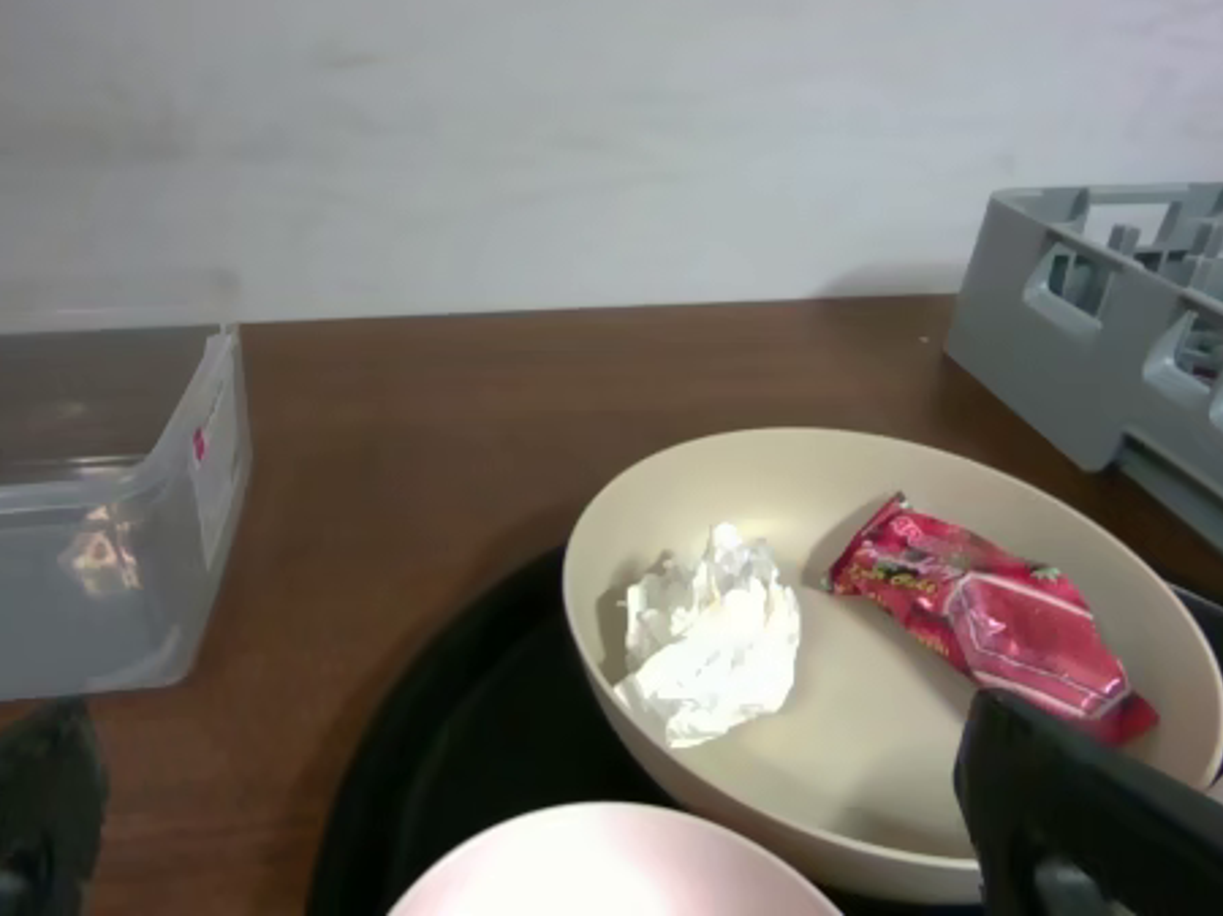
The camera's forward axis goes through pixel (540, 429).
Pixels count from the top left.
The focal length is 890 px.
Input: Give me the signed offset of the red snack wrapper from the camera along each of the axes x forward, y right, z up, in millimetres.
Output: (312, 159, -62)
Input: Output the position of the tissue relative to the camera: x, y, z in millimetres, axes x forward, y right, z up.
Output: (293, 59, -61)
